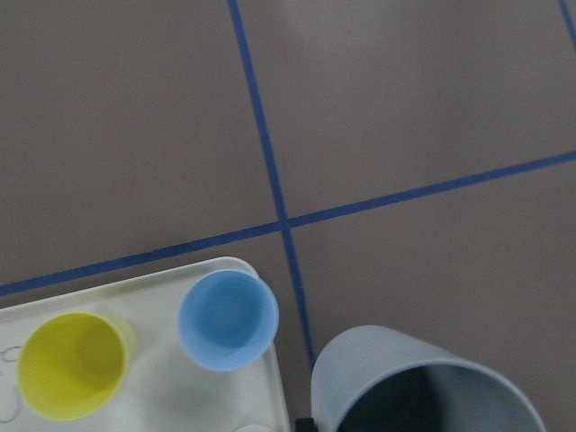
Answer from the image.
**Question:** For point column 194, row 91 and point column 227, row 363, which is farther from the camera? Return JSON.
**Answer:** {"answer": "point column 194, row 91"}

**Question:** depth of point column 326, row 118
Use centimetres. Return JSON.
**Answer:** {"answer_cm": 44.3}

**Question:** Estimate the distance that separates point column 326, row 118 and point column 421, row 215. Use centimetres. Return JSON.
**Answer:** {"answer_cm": 14.4}

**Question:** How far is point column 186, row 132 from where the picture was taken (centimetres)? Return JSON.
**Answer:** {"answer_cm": 42.2}

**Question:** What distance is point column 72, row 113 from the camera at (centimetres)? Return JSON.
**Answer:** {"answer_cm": 41.0}

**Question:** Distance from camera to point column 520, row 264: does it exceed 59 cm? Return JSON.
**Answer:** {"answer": false}

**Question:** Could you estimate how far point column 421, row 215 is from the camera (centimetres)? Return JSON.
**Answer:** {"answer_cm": 44.0}

